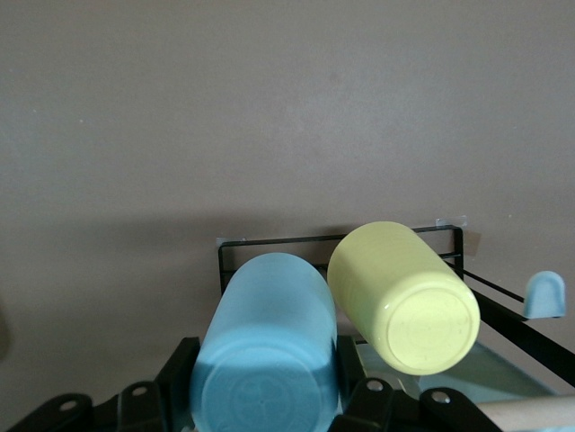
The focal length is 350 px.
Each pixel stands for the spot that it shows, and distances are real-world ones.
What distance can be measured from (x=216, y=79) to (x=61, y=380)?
32.1 cm

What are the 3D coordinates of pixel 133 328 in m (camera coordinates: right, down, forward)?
(-0.150, 0.104, 0.331)

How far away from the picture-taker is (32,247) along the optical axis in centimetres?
31.5

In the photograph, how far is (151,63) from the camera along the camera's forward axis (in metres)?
0.300

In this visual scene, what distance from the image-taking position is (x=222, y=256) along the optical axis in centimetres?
32.7

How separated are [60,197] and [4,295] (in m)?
0.107

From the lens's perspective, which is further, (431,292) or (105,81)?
(105,81)

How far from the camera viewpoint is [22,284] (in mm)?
319

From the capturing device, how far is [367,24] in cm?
30.7

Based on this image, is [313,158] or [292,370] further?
[313,158]

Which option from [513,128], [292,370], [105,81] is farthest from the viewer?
[513,128]

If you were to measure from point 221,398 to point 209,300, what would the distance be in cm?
21.9

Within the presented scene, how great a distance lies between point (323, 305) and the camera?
0.559 feet

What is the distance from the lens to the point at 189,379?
0.455ft

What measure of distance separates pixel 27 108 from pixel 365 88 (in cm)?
29.7

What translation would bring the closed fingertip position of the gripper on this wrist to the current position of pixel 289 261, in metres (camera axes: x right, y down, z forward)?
(0.010, -0.038, 0.038)

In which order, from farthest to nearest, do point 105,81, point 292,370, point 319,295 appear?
point 105,81 → point 319,295 → point 292,370

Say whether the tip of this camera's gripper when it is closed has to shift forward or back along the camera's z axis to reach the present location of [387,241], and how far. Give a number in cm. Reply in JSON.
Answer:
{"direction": "forward", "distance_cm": 6.3}

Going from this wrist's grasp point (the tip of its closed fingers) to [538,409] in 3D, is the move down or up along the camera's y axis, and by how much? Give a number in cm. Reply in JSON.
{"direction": "down", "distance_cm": 3.0}

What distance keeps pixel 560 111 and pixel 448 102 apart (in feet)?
0.366

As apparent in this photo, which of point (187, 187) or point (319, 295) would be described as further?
point (187, 187)

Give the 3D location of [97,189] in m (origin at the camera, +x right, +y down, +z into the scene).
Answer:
(-0.174, -0.027, 0.312)

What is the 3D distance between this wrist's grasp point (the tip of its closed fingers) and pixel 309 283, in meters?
0.039

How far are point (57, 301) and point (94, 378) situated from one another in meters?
0.084

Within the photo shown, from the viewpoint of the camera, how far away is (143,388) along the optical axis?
114mm

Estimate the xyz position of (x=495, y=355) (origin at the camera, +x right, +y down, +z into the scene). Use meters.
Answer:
(0.149, 0.098, 0.250)

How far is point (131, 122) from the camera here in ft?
1.003
